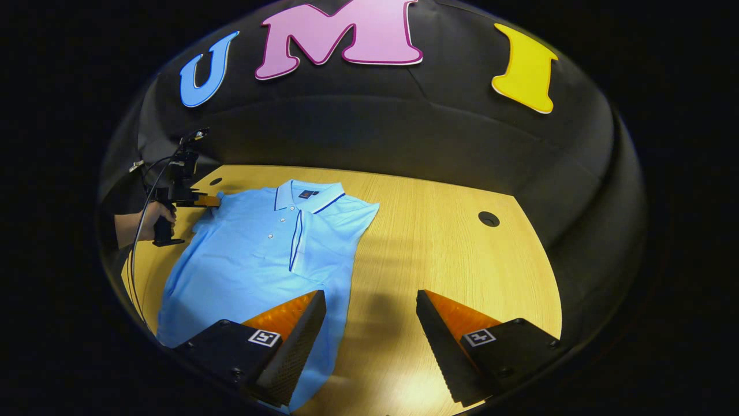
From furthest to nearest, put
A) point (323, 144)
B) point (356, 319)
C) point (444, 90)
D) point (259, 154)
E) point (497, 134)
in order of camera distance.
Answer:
point (259, 154), point (323, 144), point (497, 134), point (444, 90), point (356, 319)

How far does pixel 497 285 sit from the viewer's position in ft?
0.743

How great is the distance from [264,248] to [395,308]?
236mm

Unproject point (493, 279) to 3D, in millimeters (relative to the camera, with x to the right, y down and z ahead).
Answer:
(203, 125, 237)

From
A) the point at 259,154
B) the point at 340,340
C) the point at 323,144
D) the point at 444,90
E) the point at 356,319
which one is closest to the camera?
the point at 340,340

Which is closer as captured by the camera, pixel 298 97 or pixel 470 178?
pixel 298 97

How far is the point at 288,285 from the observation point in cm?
22.4

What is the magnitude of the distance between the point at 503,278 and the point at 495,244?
0.089 m

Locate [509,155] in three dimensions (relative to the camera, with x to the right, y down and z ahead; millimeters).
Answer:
(343, -161, 341)

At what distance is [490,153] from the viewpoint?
0.357 metres

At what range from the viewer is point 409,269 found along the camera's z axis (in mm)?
263

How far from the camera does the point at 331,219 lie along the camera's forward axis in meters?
0.345

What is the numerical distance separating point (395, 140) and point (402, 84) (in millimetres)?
155

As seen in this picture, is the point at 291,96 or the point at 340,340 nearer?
the point at 340,340

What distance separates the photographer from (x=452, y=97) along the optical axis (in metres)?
0.269

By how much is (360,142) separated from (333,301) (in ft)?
1.251

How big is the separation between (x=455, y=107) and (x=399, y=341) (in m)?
0.454

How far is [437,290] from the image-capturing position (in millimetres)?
231

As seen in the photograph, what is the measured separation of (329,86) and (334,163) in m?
0.246

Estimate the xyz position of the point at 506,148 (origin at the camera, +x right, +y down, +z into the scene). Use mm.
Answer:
(325, -173, 330)

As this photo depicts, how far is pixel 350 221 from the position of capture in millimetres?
343

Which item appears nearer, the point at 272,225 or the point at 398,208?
the point at 272,225

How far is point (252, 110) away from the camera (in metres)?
0.335
